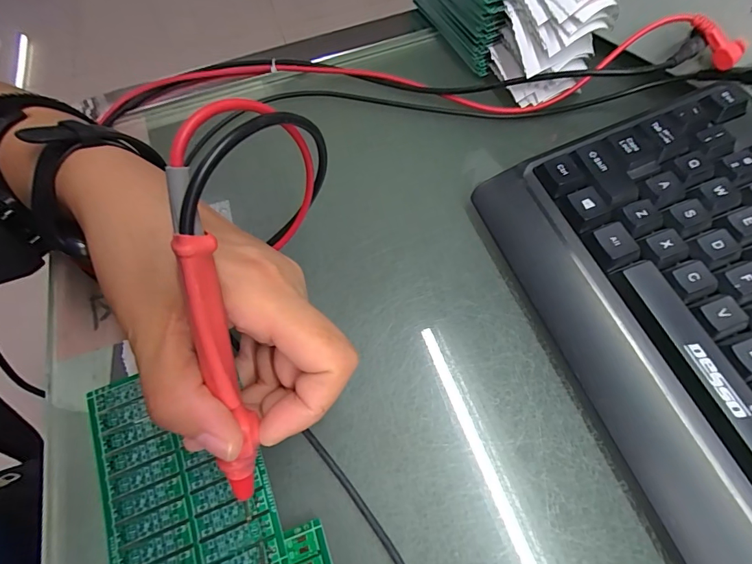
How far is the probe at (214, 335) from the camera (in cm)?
14.1
